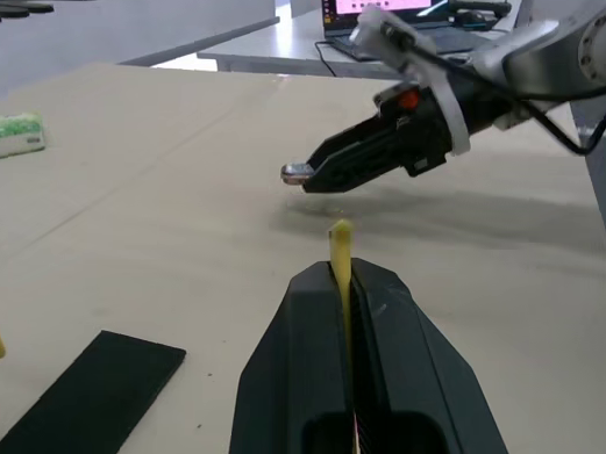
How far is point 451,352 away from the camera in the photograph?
0.069 metres

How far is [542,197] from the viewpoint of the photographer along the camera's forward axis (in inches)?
14.63

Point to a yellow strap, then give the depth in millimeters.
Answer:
(340,257), 90 millimeters

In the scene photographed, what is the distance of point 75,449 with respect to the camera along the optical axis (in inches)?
7.81

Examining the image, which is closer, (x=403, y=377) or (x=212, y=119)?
(x=403, y=377)

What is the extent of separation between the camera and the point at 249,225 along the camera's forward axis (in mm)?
353

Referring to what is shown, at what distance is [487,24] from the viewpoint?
1113mm

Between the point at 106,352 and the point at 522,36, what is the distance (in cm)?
32.6

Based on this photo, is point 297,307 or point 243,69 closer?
point 297,307

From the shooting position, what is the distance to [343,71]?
0.924m

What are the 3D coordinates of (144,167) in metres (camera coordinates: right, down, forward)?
(-0.157, -0.059, 0.454)

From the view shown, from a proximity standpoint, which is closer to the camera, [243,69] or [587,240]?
[587,240]

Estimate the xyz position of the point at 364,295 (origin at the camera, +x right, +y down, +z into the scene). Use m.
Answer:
(0.010, 0.012, 0.079)

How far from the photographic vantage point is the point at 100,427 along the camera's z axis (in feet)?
0.682

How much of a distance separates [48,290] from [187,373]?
5.00 inches

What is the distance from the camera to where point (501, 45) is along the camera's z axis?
0.309 meters

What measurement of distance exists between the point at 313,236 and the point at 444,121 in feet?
0.395
